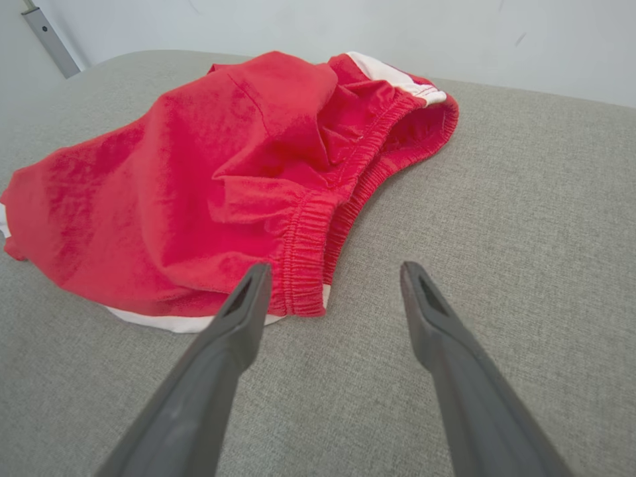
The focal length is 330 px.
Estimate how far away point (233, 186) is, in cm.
15.3
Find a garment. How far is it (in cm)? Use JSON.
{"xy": [207, 185], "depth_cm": 16.8}
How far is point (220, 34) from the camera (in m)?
0.593
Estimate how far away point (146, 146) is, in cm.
17.9
